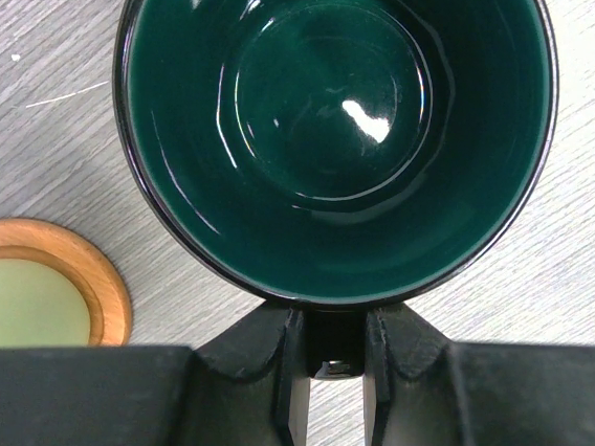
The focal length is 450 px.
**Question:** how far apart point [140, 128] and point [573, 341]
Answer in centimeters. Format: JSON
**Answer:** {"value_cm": 23.2}

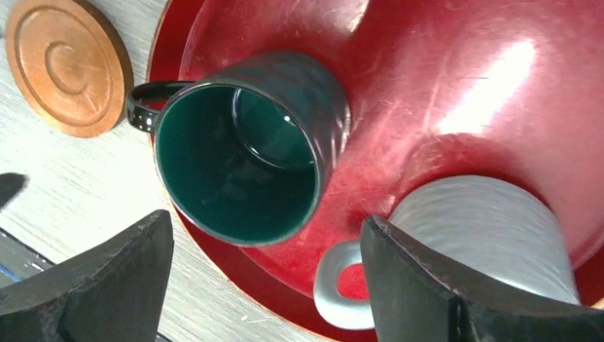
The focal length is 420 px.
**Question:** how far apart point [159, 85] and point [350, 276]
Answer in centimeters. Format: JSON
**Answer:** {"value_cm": 19.4}

